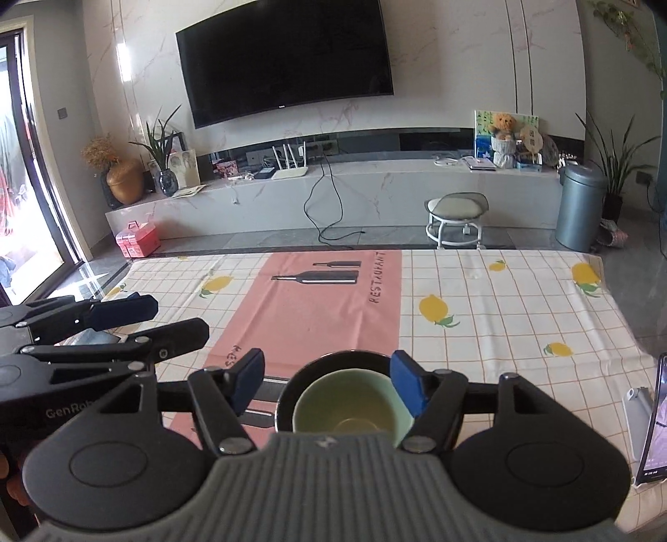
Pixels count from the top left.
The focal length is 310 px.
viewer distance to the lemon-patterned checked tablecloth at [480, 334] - 0.42 m
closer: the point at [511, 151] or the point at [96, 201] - the point at [511, 151]
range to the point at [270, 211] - 1.71 m
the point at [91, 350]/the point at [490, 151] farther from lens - the point at [490, 151]
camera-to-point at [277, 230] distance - 1.77 m
